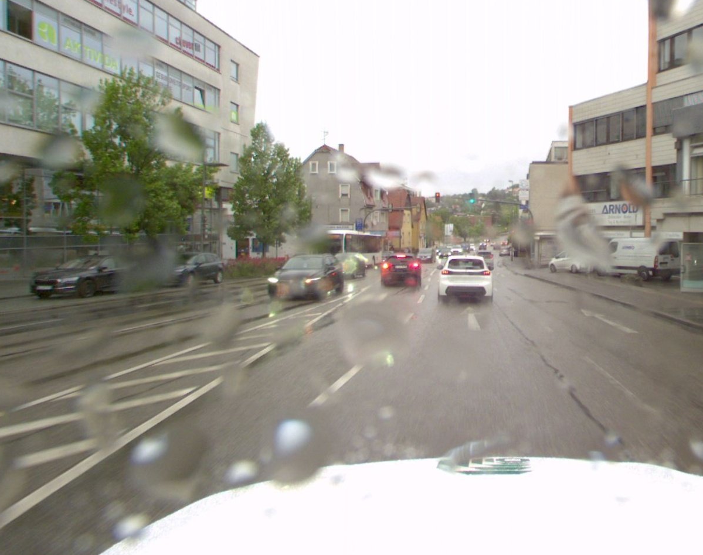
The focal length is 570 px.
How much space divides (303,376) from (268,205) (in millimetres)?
41380

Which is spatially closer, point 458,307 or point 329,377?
point 329,377

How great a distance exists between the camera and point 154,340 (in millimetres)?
10952

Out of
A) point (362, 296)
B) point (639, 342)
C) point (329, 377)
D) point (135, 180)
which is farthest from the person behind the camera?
point (135, 180)

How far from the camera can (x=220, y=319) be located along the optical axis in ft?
45.7

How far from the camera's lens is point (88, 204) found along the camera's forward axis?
105 feet

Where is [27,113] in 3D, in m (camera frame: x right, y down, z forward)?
(-15.31, -8.09, 31.71)

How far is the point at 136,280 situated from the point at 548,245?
37542 millimetres

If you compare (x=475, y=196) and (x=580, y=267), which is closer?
(x=580, y=267)

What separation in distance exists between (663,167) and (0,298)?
1221 inches

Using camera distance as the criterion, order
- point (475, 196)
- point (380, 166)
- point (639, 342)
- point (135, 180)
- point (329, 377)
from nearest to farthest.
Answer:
point (329, 377) < point (639, 342) < point (135, 180) < point (475, 196) < point (380, 166)

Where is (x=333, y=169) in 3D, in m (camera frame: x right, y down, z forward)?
(-1.48, -12.75, 68.96)

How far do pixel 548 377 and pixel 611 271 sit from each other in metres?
26.2

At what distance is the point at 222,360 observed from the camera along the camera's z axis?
855cm

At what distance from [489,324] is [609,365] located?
4.63m

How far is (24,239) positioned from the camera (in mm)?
34162

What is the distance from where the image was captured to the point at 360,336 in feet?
33.7

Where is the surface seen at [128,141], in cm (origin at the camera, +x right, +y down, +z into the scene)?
(-1092, -697, 3202)

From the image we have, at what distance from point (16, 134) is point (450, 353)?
2931 cm

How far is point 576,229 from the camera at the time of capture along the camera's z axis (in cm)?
3712

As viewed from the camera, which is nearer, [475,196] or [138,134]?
[138,134]

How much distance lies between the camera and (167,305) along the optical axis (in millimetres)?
27457

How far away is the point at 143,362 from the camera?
887 centimetres
